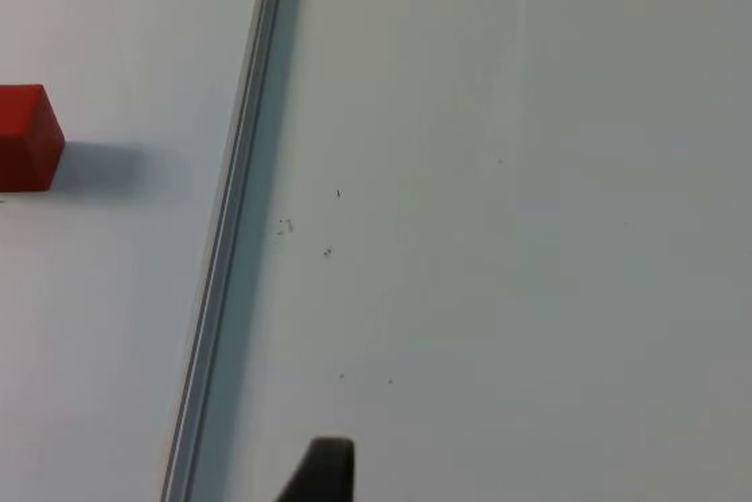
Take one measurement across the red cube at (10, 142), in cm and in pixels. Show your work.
Real size ≈ 6.9 cm
Endpoints: (10, 85), (10, 191)
Size in the image = 191 - 85 = 106 px
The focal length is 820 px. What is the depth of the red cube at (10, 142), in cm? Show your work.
Distance = focal length × real size / size in the image = 820 × 6.9 / 106 = 53.4 cm
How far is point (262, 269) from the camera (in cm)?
51.5
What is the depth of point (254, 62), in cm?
64.4
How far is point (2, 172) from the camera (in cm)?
53.5
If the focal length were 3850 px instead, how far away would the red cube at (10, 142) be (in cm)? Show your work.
Distance = focal length × real size / size in the image = 3850 × 6.9 / 106 = 250.6 cm
